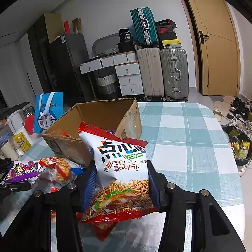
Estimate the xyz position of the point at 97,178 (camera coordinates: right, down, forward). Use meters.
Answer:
(-0.024, 0.045, 0.094)

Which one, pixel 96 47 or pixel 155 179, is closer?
pixel 155 179

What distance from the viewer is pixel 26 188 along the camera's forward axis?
0.156 m

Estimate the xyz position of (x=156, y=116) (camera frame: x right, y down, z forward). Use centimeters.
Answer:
(11.6, -3.7, 44.3)

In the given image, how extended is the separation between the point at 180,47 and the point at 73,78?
1.995 m

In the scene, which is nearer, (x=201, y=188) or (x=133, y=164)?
(x=133, y=164)

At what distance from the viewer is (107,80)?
1.997 metres

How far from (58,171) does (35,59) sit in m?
3.396

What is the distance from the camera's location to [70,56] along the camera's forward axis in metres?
1.811

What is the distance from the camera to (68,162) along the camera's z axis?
22.8 centimetres

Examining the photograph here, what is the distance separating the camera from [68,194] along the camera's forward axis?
62mm

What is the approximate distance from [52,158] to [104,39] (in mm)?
2490

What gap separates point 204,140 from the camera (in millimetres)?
285

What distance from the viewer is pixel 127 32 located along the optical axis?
145.4 centimetres

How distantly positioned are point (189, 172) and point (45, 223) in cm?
26.3

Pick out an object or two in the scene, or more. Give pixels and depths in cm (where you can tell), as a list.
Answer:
- purple bag [21,170]: 16.7 cm
- box [95,123]
- white noodle-snack bag [121,164]: 9.0 cm

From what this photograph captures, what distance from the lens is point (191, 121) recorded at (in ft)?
1.238

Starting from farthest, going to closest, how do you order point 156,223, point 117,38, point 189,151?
1. point 117,38
2. point 189,151
3. point 156,223
